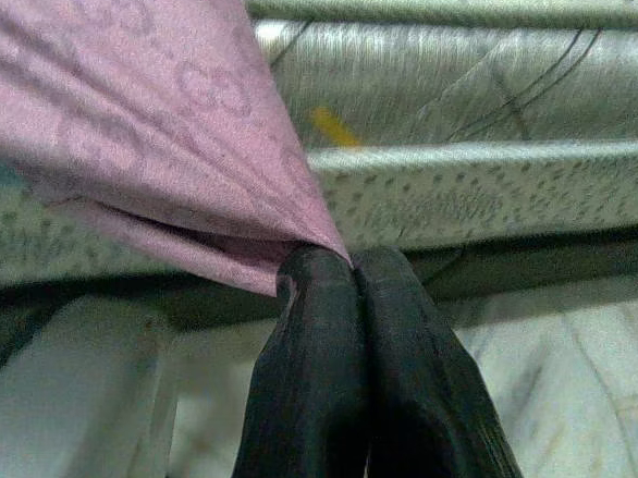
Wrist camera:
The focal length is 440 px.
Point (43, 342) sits 21 cm from the camera.
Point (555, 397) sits 63 cm from the camera.
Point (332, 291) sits 7 cm from the camera.
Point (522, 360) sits 64 cm from the camera.
